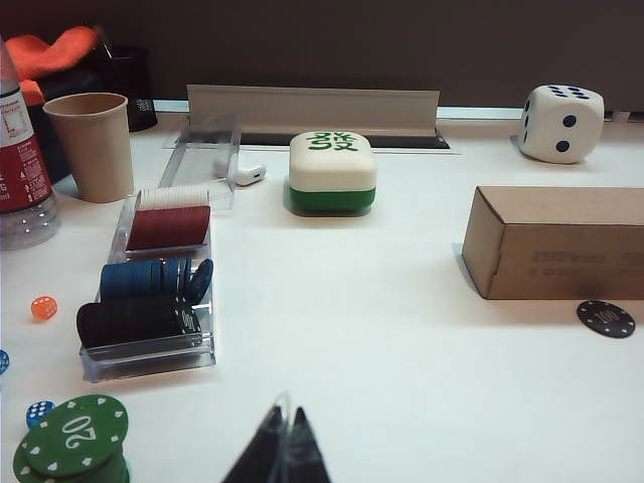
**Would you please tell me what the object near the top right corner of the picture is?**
It is a large white die with dark pips.

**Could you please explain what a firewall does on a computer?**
A firewall monitors network traffic and blocks connections that its rules do not allow.

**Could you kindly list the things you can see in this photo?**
I can see a bottle, a paper cup, a clear tray of chips, loose chips, small orange and blue dice, a large white die, a green and white mahjong-style tile, a white earbud, a cardboard box, and some orange and black items at the back.

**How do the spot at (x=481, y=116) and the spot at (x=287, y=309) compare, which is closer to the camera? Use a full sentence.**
When the spot at (x=481, y=116) and the spot at (x=287, y=309) are compared by distance to the camera, the closer is the spot at (x=287, y=309).

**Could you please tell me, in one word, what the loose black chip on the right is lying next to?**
Box

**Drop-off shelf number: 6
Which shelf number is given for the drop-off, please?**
Shelf number 6

